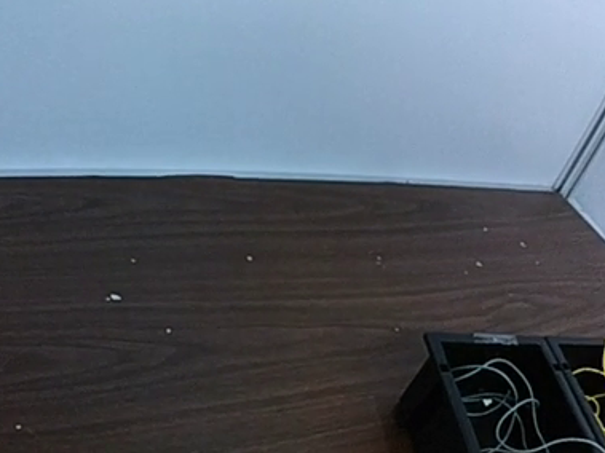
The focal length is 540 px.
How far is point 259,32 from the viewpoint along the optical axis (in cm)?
54.3

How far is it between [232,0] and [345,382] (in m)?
0.382

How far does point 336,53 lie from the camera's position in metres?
0.591

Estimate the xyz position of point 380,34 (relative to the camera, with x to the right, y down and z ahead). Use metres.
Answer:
(0.090, -0.224, 0.594)

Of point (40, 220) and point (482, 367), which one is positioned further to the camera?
point (40, 220)

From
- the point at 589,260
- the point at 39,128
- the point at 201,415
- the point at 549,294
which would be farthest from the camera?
the point at 589,260

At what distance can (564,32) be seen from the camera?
0.683 metres

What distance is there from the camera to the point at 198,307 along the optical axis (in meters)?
0.446

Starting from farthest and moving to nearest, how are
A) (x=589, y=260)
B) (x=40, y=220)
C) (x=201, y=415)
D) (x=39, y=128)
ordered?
(x=589, y=260) > (x=39, y=128) > (x=40, y=220) > (x=201, y=415)

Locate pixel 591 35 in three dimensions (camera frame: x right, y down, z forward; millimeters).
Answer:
(438, -295, 705)

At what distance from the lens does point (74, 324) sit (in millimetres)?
391

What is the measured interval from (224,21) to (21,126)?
0.239 metres

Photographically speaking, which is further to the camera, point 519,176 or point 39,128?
point 519,176

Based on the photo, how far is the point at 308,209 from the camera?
0.605 meters

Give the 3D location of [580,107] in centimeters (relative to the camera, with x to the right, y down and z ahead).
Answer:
(46.1, -20.2, 79.9)

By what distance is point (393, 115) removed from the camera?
680mm

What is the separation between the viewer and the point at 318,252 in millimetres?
549

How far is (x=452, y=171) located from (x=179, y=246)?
0.461 metres

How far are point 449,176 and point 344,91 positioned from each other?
0.253m

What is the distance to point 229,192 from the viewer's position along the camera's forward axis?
58.9 cm

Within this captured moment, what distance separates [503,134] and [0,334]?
0.715 metres

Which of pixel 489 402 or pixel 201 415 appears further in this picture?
pixel 489 402

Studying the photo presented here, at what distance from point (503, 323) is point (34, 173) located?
534mm
